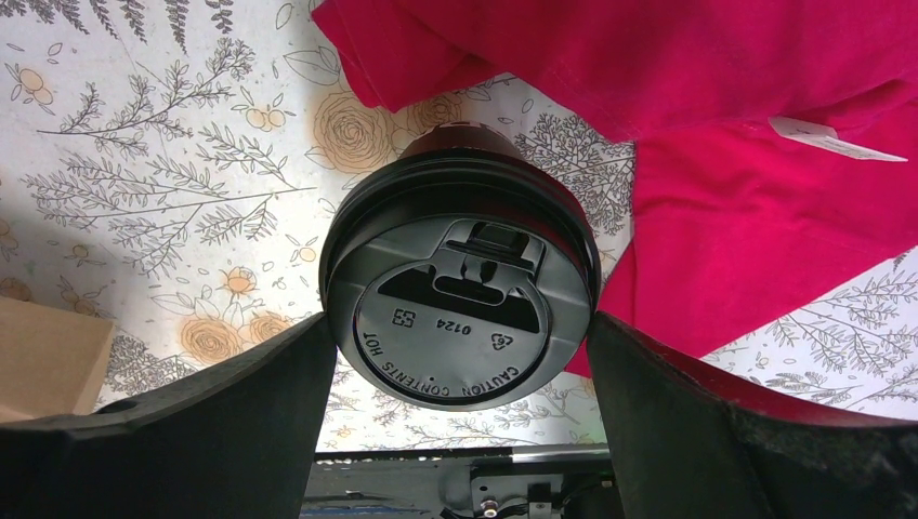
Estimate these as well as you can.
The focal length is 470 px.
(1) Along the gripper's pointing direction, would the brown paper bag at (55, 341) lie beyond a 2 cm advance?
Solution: Yep.
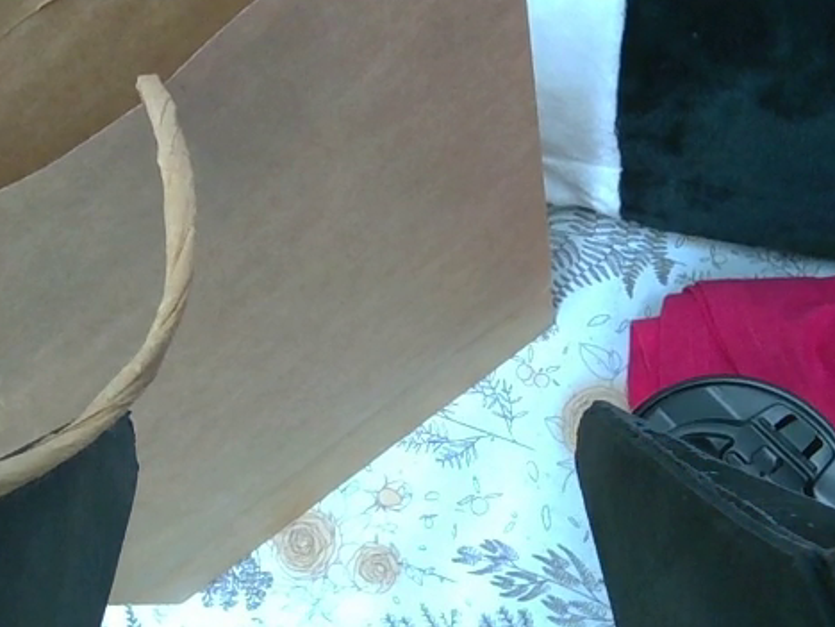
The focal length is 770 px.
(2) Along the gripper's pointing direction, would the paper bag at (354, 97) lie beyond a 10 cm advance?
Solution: Nope.
